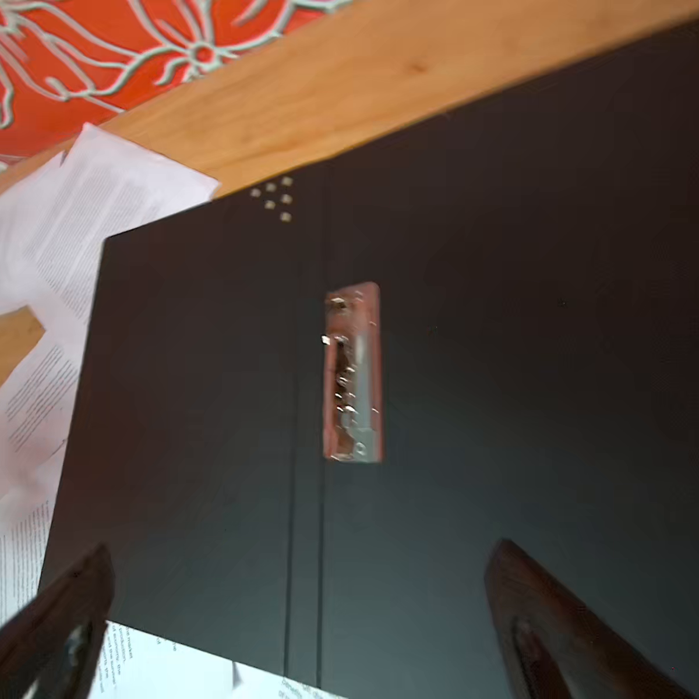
**Question:** Still short of the black folder after the jaws advance 200 millimeters straight ahead?
**Answer:** No.

**Question:** How distant is the paper sheet @ x=30, y=409 from the gripper fingertips?
**Answer:** About 413 millimeters.

**Question:** Could you work out how far sideways the hand needs to shift to line up with the black folder?
**Answer:** Best guess: 149 millimeters right.

